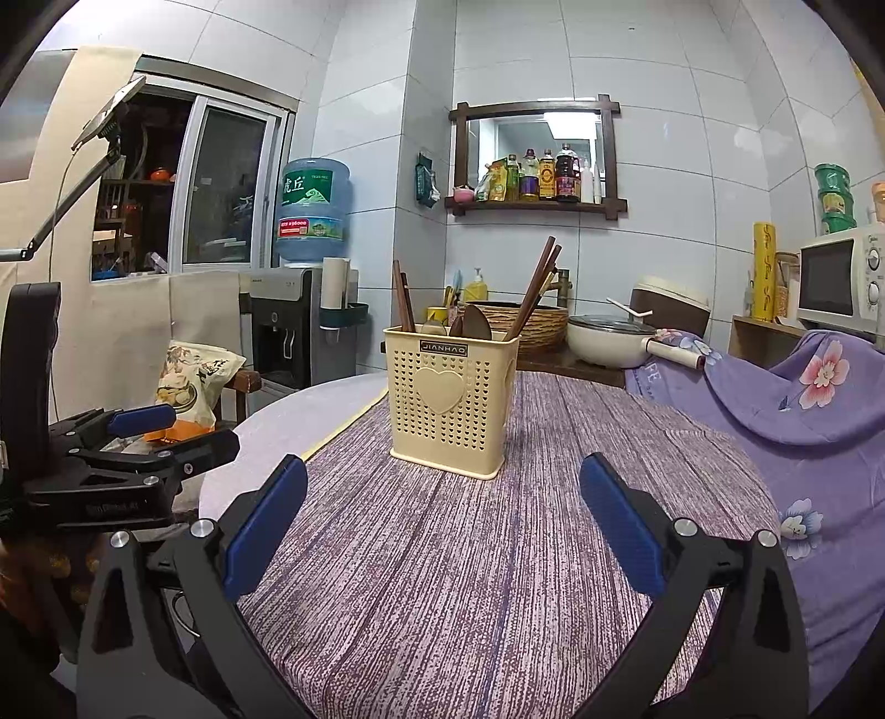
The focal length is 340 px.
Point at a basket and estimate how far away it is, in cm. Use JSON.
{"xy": [449, 385], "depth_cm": 35.2}
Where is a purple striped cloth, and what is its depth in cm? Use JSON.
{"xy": [416, 593], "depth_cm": 19.8}
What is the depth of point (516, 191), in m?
1.25
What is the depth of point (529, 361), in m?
0.95
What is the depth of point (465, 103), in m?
1.29
